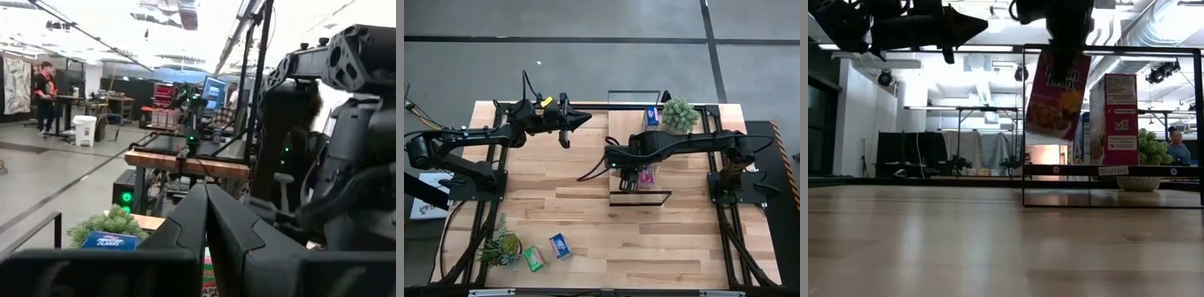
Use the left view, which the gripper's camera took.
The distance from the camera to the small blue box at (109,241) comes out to thirty-four centimetres.
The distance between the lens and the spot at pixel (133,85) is five hundred eighteen centimetres.
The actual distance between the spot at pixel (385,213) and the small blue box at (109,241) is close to thirty centimetres.
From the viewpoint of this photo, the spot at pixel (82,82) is five hundred four centimetres away.
